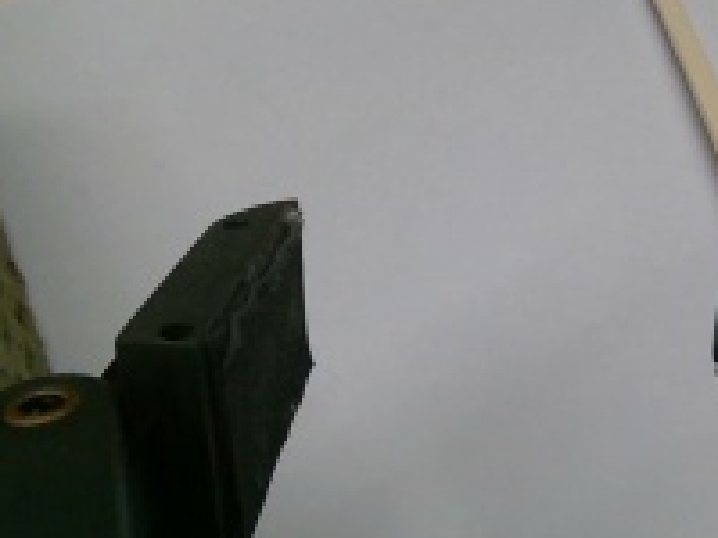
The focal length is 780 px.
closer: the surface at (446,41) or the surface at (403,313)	the surface at (403,313)
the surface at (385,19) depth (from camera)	0.37 m
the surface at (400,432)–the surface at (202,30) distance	0.22 m
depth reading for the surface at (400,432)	0.24 m
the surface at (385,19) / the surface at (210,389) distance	0.32 m
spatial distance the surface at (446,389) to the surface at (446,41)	0.18 m
